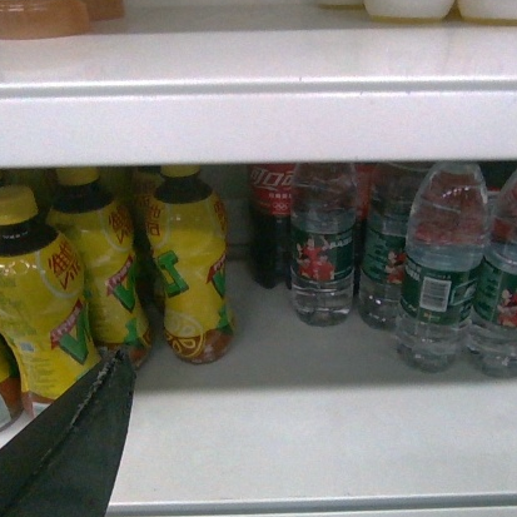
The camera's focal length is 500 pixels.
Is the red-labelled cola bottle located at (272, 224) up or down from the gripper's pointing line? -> Down.
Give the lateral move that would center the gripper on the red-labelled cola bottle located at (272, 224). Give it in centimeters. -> Left by 2.7 cm.
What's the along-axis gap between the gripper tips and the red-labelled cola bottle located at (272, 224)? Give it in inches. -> About 15.7 in.
